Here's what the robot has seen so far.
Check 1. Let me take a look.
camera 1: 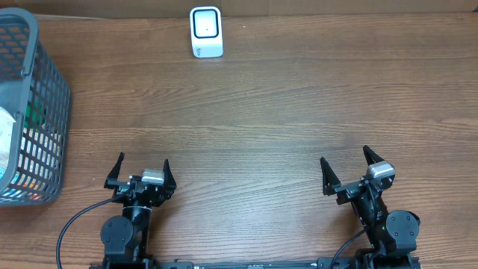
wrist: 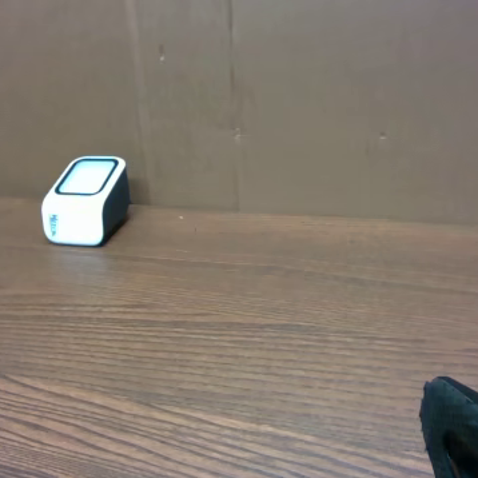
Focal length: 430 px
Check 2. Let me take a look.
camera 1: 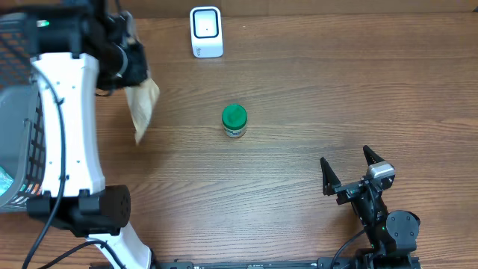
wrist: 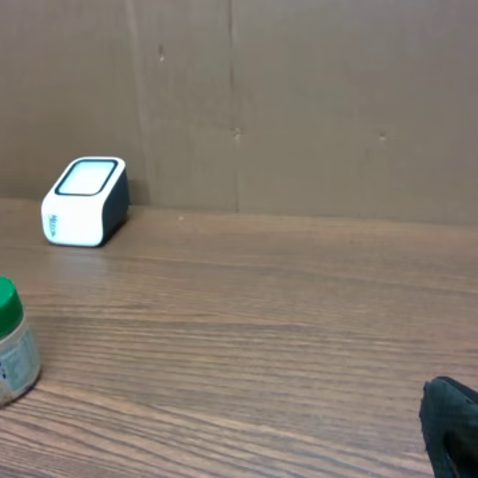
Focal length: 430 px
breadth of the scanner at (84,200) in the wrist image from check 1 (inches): 5
